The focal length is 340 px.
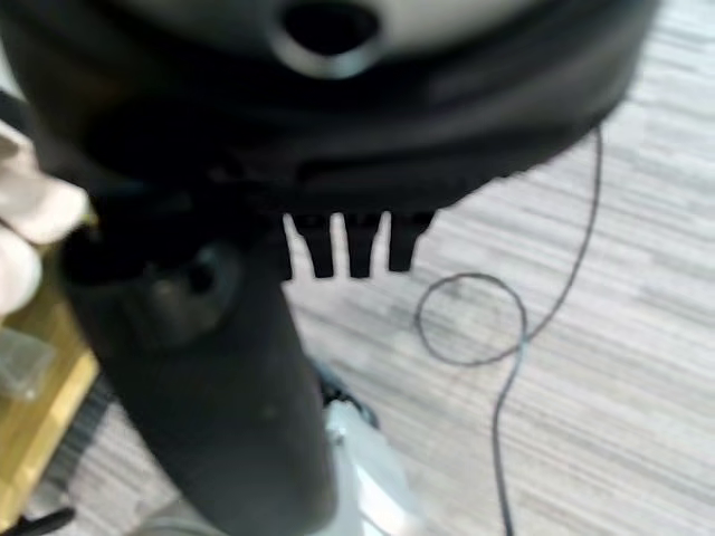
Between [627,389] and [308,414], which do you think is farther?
[627,389]

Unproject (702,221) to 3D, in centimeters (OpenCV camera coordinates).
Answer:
(55.8, -8.9, 52.8)

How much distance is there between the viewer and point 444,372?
0.54m

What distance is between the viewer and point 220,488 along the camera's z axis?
7.2 centimetres

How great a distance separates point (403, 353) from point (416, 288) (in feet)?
0.36

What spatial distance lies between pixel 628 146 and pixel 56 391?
3.307 ft

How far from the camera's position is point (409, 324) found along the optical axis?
1.835 feet

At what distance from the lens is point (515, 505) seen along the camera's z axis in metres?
0.48

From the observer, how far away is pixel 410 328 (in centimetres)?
55.7

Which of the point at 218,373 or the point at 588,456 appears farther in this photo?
the point at 588,456

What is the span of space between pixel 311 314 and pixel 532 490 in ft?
1.41

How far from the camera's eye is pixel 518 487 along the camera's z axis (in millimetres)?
486

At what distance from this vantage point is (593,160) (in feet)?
1.88

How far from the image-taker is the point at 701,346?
0.49 meters

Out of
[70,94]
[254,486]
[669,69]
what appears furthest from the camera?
[669,69]

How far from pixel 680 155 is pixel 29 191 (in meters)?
0.94

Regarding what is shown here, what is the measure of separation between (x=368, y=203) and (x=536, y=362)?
1.826ft

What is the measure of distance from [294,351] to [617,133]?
73.8 centimetres

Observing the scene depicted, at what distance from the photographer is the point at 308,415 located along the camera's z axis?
0.08 meters

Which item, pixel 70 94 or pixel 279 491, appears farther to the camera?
pixel 279 491

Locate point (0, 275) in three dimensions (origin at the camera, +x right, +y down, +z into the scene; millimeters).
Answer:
(-370, -2, 344)

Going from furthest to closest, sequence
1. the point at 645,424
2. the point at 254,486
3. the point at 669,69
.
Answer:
the point at 669,69 > the point at 645,424 > the point at 254,486

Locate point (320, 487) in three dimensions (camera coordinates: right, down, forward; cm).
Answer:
(-0.9, 5.4, 8.6)
